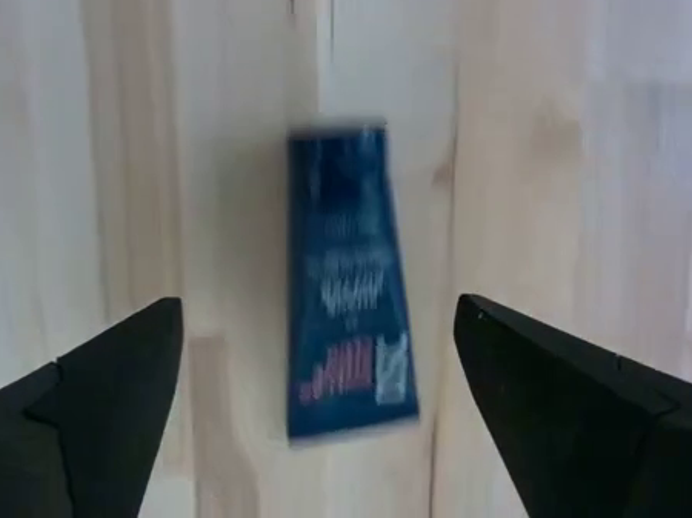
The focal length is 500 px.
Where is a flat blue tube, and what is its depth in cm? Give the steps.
Pixel: (349, 278)
Endpoints: (290, 285), (401, 275)
Apparent span = √((401 − 290)² + (285 − 275)²) = 111 px
Real span ≈ 3.3 cm
Depth = focal length × real span ÷ apparent span = 500 × 3.3 ÷ 111 = 14.9 cm
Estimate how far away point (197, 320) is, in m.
0.16
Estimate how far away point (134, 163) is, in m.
0.15
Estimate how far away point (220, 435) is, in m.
0.16
